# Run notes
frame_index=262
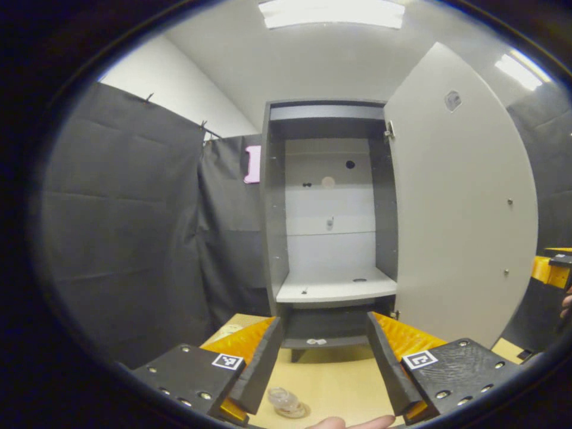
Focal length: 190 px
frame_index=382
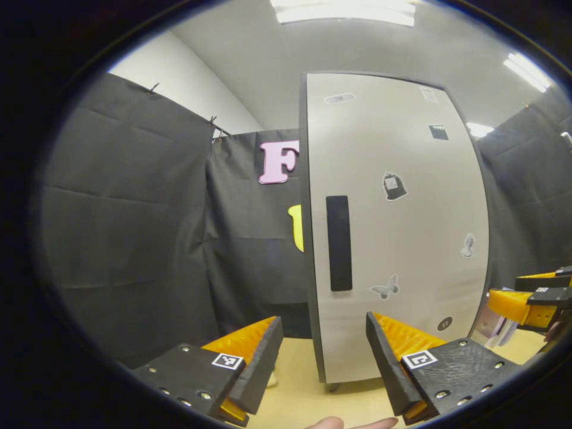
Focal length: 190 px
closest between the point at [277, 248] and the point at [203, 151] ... point at [277, 248]
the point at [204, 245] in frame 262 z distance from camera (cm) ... 118.6
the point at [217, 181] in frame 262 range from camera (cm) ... 130.1
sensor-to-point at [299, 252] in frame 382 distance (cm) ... 98.4
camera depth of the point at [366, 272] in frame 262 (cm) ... 64.7
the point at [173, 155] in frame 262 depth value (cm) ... 116.6
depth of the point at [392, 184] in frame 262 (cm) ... 51.0
